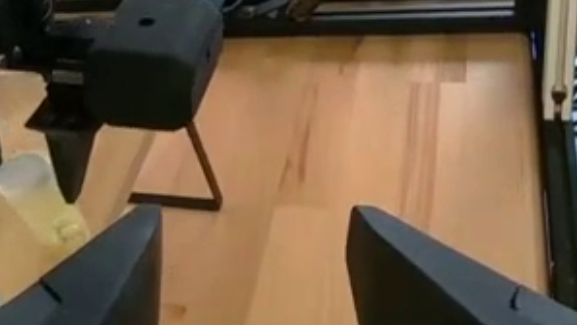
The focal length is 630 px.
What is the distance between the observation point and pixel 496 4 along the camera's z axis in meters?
0.601

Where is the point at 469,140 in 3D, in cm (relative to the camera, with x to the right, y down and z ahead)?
(14.2, -1.8, 52.6)

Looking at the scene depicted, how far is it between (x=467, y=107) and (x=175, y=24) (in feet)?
1.218

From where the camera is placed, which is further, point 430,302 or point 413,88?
point 413,88

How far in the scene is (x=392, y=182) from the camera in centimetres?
50.8

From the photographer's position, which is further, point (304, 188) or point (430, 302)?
point (304, 188)

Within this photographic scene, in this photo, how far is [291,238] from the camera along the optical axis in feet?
1.597

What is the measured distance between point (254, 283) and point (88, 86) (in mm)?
276

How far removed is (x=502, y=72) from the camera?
56.8 cm

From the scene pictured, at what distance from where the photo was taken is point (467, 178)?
1.644ft

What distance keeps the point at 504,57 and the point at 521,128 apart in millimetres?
85

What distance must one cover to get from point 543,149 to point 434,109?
0.292 feet

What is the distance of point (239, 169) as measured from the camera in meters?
0.539

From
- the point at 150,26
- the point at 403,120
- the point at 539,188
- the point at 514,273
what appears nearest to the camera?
the point at 150,26

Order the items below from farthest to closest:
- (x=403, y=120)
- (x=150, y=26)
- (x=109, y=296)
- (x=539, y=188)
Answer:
1. (x=403, y=120)
2. (x=539, y=188)
3. (x=150, y=26)
4. (x=109, y=296)

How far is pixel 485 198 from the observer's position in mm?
489

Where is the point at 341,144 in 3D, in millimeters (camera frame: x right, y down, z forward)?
(43, -16, 541)

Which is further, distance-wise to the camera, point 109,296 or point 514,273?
point 514,273

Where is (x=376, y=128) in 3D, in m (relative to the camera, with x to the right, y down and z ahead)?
(0.072, -0.029, 0.547)

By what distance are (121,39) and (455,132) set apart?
0.369 m

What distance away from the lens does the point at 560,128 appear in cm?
51.6

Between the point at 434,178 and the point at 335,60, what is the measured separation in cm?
16.5

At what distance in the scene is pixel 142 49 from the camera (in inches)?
8.47
